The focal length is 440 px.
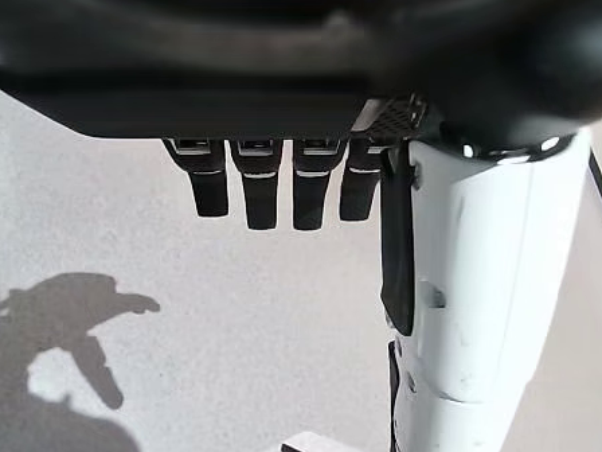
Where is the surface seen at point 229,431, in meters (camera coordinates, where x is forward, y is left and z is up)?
(0.576, 0.098, -0.279)

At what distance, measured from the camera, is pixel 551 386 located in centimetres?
108.3

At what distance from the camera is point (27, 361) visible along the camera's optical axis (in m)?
0.467

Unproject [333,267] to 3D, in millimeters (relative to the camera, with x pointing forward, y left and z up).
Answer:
(816, -62, -77)

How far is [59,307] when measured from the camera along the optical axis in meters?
0.506

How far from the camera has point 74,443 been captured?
46.4 cm

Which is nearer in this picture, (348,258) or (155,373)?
(155,373)

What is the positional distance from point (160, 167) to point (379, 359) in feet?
1.659

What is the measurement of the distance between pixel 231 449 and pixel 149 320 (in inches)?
8.09

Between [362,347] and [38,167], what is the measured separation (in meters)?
0.579

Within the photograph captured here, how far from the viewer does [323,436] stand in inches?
26.00

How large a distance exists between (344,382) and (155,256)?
0.376 m

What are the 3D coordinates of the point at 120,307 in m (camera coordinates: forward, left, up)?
(0.549, 0.232, -0.105)

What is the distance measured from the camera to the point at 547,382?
107.9 centimetres

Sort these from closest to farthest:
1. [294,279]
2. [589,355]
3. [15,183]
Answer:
[15,183] < [294,279] < [589,355]

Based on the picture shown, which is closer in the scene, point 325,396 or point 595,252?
point 325,396

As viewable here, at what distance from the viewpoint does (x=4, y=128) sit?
54.5cm

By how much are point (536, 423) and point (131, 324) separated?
93.7 cm

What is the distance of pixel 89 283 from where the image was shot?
0.538 metres

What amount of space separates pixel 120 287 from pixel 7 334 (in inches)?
5.28

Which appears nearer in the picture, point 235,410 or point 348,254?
point 235,410

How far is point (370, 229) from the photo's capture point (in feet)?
3.018

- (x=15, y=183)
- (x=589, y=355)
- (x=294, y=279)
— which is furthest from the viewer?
(x=589, y=355)
